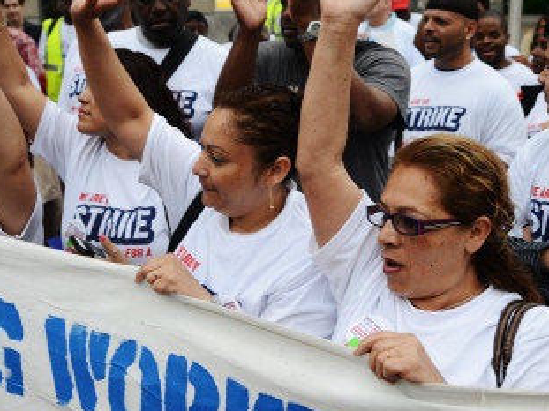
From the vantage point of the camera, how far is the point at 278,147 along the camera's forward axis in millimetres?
2416

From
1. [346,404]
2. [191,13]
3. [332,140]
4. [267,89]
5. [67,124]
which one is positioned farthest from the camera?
[191,13]

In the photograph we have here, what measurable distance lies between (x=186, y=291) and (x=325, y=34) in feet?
2.29

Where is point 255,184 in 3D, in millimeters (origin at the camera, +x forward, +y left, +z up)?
(2385, 52, 57)

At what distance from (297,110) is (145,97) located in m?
0.78

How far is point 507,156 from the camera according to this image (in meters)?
4.23

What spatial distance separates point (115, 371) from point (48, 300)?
11.4 inches

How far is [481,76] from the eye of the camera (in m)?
4.38

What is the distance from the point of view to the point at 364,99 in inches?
120

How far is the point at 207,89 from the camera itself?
4023 millimetres

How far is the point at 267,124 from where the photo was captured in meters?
2.40

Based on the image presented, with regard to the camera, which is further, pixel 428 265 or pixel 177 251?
pixel 177 251

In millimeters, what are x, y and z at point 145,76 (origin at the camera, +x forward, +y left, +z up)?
(3121, 451, 451)

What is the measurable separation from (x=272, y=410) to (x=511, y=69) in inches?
193

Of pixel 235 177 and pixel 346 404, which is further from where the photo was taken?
pixel 235 177

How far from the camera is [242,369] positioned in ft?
6.38

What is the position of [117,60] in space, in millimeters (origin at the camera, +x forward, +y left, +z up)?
(2750, 484, 446)

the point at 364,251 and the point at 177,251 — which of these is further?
the point at 177,251

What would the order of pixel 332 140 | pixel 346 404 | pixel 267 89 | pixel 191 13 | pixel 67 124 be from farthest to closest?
1. pixel 191 13
2. pixel 67 124
3. pixel 267 89
4. pixel 332 140
5. pixel 346 404

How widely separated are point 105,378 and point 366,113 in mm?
1386

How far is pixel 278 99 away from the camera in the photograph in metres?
2.47

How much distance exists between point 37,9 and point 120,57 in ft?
38.4

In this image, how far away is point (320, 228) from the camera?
2135 mm
